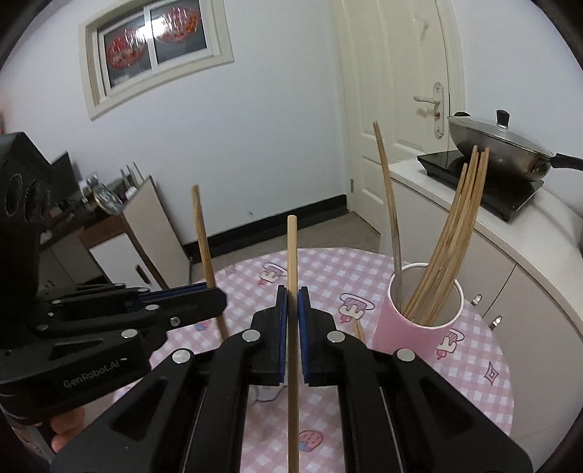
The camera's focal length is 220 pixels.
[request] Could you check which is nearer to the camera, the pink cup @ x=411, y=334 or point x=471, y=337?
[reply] the pink cup @ x=411, y=334
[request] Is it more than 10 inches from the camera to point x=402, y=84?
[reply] yes
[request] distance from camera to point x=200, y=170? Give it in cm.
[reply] 137.2 centimeters
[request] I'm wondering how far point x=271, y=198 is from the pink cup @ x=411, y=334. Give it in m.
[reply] 1.553 meters
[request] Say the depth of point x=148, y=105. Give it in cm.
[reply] 102.1 centimeters
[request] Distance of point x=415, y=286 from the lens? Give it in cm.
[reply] 21.2 centimeters
